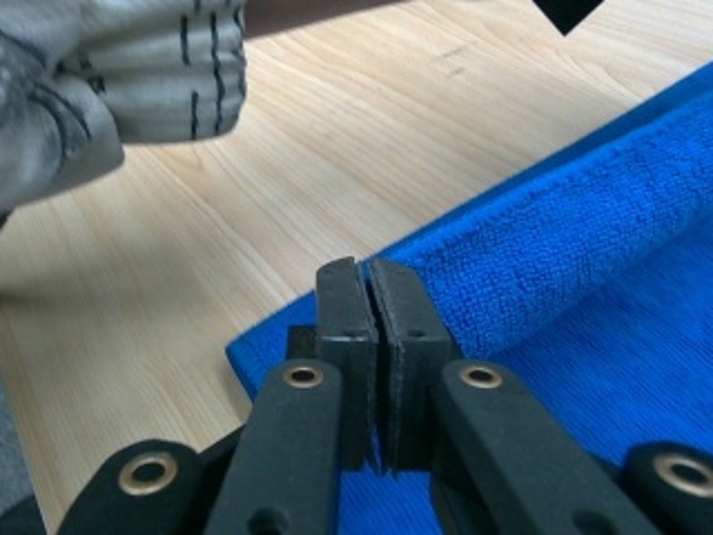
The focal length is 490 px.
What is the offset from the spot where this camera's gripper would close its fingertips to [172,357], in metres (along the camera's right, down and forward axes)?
(-0.075, 0.030, 0.079)

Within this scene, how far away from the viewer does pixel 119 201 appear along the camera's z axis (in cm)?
25.5

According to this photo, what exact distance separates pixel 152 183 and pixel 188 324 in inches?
4.08

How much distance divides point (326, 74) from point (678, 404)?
27.0cm

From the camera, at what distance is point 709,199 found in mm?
175

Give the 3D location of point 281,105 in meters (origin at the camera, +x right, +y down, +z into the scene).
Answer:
(-0.048, -0.103, 0.306)

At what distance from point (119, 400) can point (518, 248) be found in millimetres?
154

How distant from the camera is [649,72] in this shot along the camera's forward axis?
304mm

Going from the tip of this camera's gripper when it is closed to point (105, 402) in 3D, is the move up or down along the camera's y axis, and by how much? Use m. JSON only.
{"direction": "down", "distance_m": 0.046}

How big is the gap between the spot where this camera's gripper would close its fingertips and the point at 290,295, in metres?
0.101

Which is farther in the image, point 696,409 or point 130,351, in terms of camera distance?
point 130,351

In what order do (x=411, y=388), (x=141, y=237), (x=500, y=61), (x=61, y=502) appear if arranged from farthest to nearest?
(x=500, y=61) > (x=141, y=237) > (x=61, y=502) > (x=411, y=388)

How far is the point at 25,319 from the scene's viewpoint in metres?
0.207

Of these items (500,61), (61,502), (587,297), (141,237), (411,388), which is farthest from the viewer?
(500,61)

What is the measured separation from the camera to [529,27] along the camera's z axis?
0.351m

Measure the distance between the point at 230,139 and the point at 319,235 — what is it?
3.98 inches

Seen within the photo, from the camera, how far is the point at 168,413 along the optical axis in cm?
17.6

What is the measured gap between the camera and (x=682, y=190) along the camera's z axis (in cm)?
16.8

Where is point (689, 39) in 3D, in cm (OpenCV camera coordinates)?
(21.3, -14.7, 32.6)

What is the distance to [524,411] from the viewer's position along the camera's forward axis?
2.49 inches

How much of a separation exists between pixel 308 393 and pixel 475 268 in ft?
0.253

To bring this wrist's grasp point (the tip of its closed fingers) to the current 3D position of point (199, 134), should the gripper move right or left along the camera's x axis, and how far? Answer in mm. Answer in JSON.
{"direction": "left", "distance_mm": 51}

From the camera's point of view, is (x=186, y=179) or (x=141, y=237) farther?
(x=186, y=179)

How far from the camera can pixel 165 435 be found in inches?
6.73

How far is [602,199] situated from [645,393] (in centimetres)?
6.5

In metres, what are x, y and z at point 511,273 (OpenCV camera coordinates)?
(0.041, 0.002, 0.134)

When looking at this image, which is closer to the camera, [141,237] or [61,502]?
[61,502]
